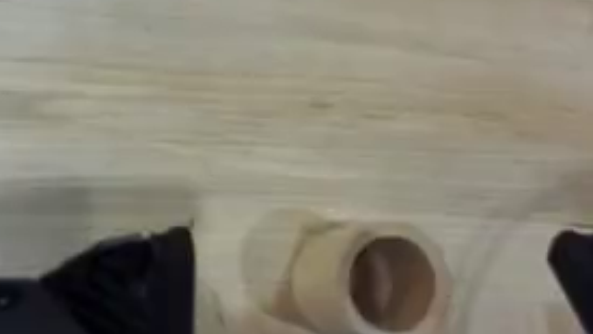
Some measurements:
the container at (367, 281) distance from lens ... 40.8 centimetres
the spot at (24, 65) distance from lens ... 38.3 centimetres
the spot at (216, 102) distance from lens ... 41.5 centimetres
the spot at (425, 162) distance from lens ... 45.2 centimetres
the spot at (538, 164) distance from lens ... 47.6 centimetres
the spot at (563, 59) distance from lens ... 49.4 centimetres
